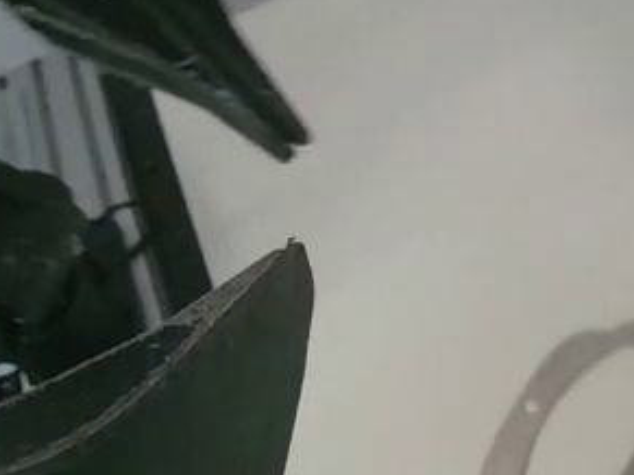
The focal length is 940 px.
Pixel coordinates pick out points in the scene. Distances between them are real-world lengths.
Query: What is the direct line distance between the point at (x=201, y=471) and the point at (x=563, y=164)?
Result: About 19.9 in
Query: distance from camera to the point at (x=197, y=277)?
Result: About 24.9 in
Query: Work out how far the point at (x=210, y=469) is from the point at (x=510, y=460).
Result: About 15.9 in
Query: How far is the point at (x=201, y=471) from where the picture was taken?
Result: About 4.0 in
